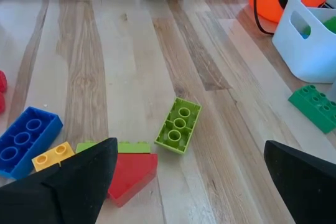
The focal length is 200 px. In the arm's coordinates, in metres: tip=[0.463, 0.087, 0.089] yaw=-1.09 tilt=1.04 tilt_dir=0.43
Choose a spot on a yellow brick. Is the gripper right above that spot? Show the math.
Yellow brick: at (53, 157)
Going straight down, the gripper lands at: (174, 199)
Offset right in the picture ≈ -0.109 m
Offset up in the picture ≈ 0.025 m
Picture right, in the arm's axes = (cos(yaw), sin(yaw)) = (cos(-1.09), sin(-1.09)) = (0.462, -0.887)
Picture up, in the arm's axes = (-sin(yaw), cos(yaw)) = (0.887, 0.462)
Move = offset right · picture right + offset up · picture up = -0.109 · (0.462, -0.887) + 0.025 · (0.887, 0.462) = (-0.028, 0.108) m
New position = tip + move = (0.463, 0.087) + (-0.028, 0.108) = (0.435, 0.195) m
Length of the move = √((-0.028)² + 0.108²) = 0.112 m
Lined up (within 0.02 m)? 0.112 ≥ 0.02, so no
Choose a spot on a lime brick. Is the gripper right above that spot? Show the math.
Lime brick: at (178, 125)
Going straight down, the gripper lands at: (174, 199)
Offset right in the picture ≈ 0.003 m
Offset up in the picture ≈ 0.073 m
Picture right, in the arm's axes = (cos(yaw), sin(yaw)) = (cos(-1.09), sin(-1.09)) = (0.462, -0.887)
Picture up, in the arm's axes = (-sin(yaw), cos(yaw)) = (0.887, 0.462)
Move = offset right · picture right + offset up · picture up = 0.003 · (0.462, -0.887) + 0.073 · (0.887, 0.462) = (0.066, 0.031) m
New position = tip + move = (0.463, 0.087) + (0.066, 0.031) = (0.529, 0.118) m
Length of the move = √(0.066² + 0.031²) = 0.073 m
Lined up (within 0.02 m)? 0.073 ≥ 0.02, so no
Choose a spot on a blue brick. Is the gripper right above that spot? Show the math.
Blue brick: at (17, 138)
Going straight down, the gripper lands at: (174, 199)
Offset right in the picture ≈ -0.147 m
Offset up in the picture ≈ 0.042 m
Picture right, in the arm's axes = (cos(yaw), sin(yaw)) = (cos(-1.09), sin(-1.09)) = (0.462, -0.887)
Picture up, in the arm's axes = (-sin(yaw), cos(yaw)) = (0.887, 0.462)
Move = offset right · picture right + offset up · picture up = -0.147 · (0.462, -0.887) + 0.042 · (0.887, 0.462) = (-0.031, 0.150) m
New position = tip + move = (0.463, 0.087) + (-0.031, 0.150) = (0.432, 0.237) m
Length of the move = √((-0.031)² + 0.150²) = 0.153 m
Lined up (within 0.02 m)? 0.153 ≥ 0.02, so no
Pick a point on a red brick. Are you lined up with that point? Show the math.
Red brick: at (130, 177)
Going straight down, the gripper lands at: (174, 199)
Offset right in the picture ≈ -0.039 m
Offset up in the picture ≈ 0.008 m
Picture right, in the arm's axes = (cos(yaw), sin(yaw)) = (cos(-1.09), sin(-1.09)) = (0.462, -0.887)
Picture up, in the arm's axes = (-sin(yaw), cos(yaw)) = (0.887, 0.462)
Move = offset right · picture right + offset up · picture up = -0.039 · (0.462, -0.887) + 0.008 · (0.887, 0.462) = (-0.011, 0.038) m
New position = tip + move = (0.463, 0.087) + (-0.011, 0.038) = (0.452, 0.125) m
Length of the move = √((-0.011)² + 0.038²) = 0.040 m
Lined up (within 0.02 m)? 0.040 ≥ 0.02, so no
